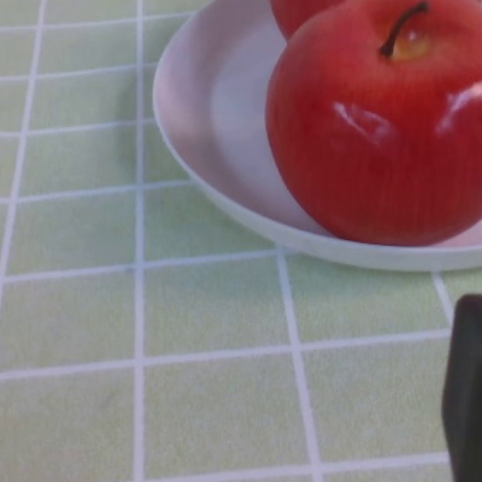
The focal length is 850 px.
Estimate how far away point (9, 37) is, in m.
0.403
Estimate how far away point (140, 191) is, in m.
0.313
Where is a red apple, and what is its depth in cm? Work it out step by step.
Position in the image: (402, 102)
Endpoints: (344, 2), (463, 230)
Apparent span = √((463 − 344)² + (230 − 2)²) = 257 px
Physical span ≈ 7.6 cm
Distance = focal length × physical span ÷ apparent span = 850 × 7.6 ÷ 257 = 25.1 cm
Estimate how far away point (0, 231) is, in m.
0.307
